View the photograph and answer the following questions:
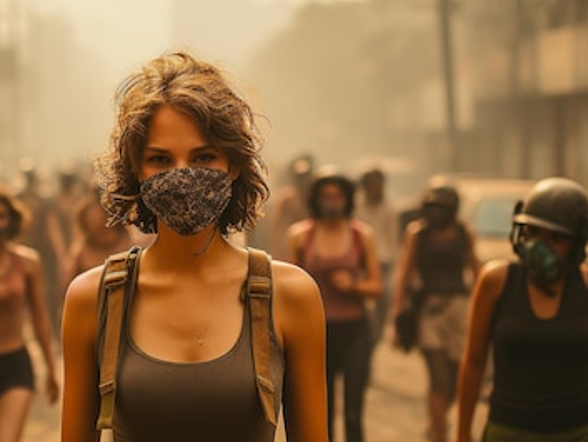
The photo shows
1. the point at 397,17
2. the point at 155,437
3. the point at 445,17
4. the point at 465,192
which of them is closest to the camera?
the point at 155,437

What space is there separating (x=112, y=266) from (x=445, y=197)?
6.45 metres

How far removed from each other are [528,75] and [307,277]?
102ft

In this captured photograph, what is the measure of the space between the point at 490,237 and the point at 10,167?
173 ft

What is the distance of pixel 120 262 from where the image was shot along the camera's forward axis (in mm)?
2992

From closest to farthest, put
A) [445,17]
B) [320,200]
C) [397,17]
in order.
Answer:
1. [320,200]
2. [445,17]
3. [397,17]

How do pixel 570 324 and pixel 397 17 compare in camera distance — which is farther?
pixel 397 17

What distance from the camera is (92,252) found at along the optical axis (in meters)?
9.40

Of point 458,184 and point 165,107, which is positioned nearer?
point 165,107

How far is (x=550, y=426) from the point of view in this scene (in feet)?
15.9

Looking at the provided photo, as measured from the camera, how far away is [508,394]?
4926 mm

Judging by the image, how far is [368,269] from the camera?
310 inches

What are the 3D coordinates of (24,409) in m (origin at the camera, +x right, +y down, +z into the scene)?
(-1.38, 0.96, 6.72)

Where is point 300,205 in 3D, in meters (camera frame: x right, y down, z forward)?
(0.06, -0.14, 12.41)

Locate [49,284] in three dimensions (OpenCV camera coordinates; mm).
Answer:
(-2784, 720, 14964)

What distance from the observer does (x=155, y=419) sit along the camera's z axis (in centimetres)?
279

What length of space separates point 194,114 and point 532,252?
7.64 feet

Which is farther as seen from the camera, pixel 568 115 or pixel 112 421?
pixel 568 115

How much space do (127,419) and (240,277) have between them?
0.41 meters

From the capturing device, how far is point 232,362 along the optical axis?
2.82 m

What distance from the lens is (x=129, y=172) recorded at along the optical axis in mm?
3023

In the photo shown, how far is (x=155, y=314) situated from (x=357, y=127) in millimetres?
72414

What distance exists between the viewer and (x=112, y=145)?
10.1ft
